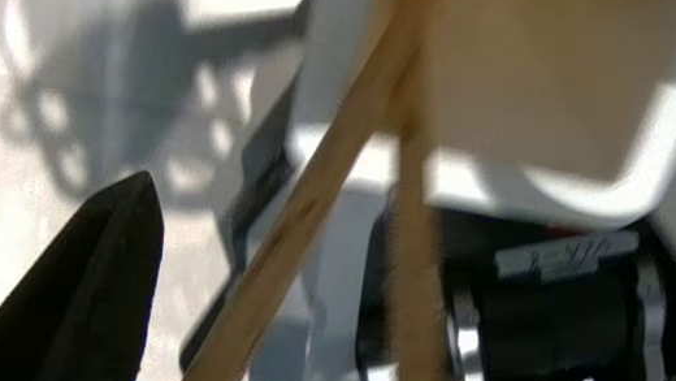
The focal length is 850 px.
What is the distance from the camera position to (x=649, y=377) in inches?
26.03

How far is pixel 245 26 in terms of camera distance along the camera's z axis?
75.9cm

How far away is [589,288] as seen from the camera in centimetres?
63.2

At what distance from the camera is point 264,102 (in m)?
0.785

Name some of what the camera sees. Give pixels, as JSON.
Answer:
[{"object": "box", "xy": [567, 90]}]

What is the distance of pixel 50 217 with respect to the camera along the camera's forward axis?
0.848 meters

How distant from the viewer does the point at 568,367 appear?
2.176 feet

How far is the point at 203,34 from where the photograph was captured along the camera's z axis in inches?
30.10

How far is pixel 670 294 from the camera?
2.140 ft
